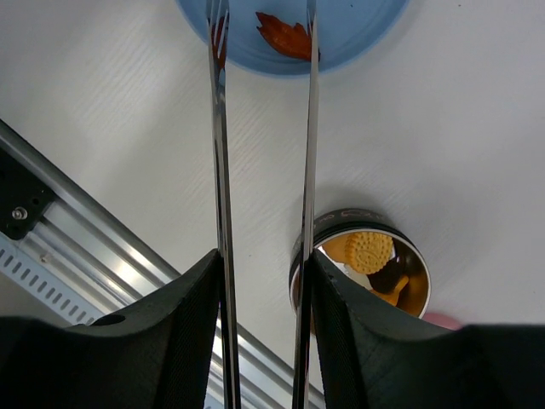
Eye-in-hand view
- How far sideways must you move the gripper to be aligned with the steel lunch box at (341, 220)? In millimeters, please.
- Right: 63 mm.
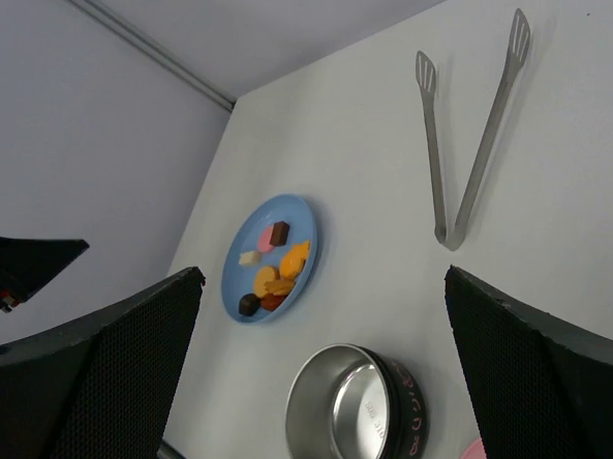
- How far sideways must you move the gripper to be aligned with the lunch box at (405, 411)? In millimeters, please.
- Right: 65 mm.
